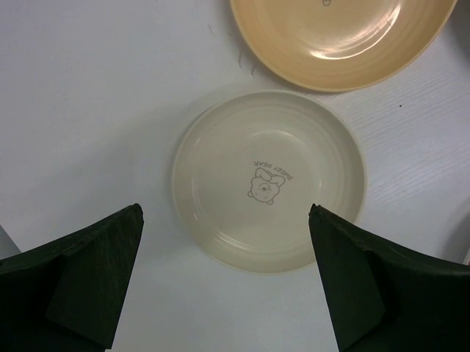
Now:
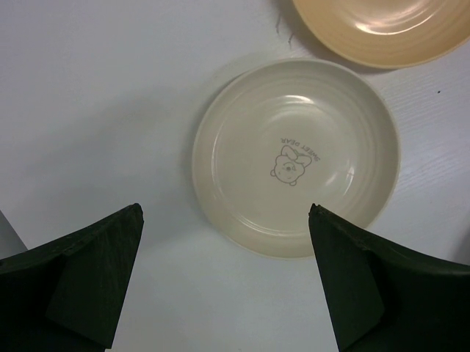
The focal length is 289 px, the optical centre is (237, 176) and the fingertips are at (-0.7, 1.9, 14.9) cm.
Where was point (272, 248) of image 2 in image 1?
[255, 265]
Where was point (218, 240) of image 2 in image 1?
[204, 259]
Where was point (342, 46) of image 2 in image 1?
[298, 74]
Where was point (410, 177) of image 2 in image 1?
[384, 188]
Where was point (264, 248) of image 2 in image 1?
[247, 264]
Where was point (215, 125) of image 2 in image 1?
[191, 154]
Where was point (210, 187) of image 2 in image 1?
[191, 209]
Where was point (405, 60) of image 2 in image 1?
[360, 81]
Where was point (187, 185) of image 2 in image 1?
[172, 209]
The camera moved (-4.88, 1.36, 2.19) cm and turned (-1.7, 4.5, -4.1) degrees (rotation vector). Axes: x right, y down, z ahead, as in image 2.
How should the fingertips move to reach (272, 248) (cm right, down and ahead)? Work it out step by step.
Same point in image 1: (255, 265)
Lens distortion: small
Without the rotation = (255, 265) rotated by (1.7, -4.5, 4.1) degrees = (226, 256)
Parallax in x = 226 − 272 = -46 px
Pixels from centre = 226 − 237 = -11 px
Depth = (focal length × move right − pixels from centre × move ahead) / parallax = (289 × (-4.88) − (-11) × 2.19) / (-46) = (-1410.32 − (-24.09)) / (-46) = -1386.23 / (-46) = 30.1 cm
Right of the camera = (x − centre x) × depth / focal length = (272 − 237) × 30.1 / 289 = 3.6 cm
Down from the camera = (y − centre y) × depth / focal length = (248 − 176) × 30.1 / 289 = 7.5 cm
From the fingertips = (right, down, depth) − fingertips = (3.6, 7.5, 30.1) − (-0.7, 1.9, 14.9) = (4.3, 5.6, 15.2) cm
Between the fingers? no
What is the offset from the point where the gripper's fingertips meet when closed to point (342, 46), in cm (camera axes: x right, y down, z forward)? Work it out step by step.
Same point in image 1: (298, 74)
Lens distortion: small
Without the rotation = (298, 74) rotated by (1.7, -4.5, 4.1) degrees = (283, 70)
Parallax in x = 283 − 342 = -59 px
Pixels from centre = 283 − 237 = 46 px
Depth = (focal length × move right − pixels from centre × move ahead) / parallax = (289 × (-4.88) − 46 × 2.19) / (-59) = (-1410.32 − 100.74) / (-59) = -1511.06 / (-59) = 25.6 cm
Right of the camera = (x − centre x) × depth / focal length = (342 − 237) × 25.6 / 289 = 9.3 cm
Down from the camera = (y − centre y) × depth / focal length = (46 − 176) × 25.6 / 289 = -11.5 cm
From the fingertips = (right, down, depth) − fingertips = (9.3, -11.5, 25.6) − (-0.7, 1.9, 14.9) = (10.0, -13.4, 10.7) cm
Between the fingers? no
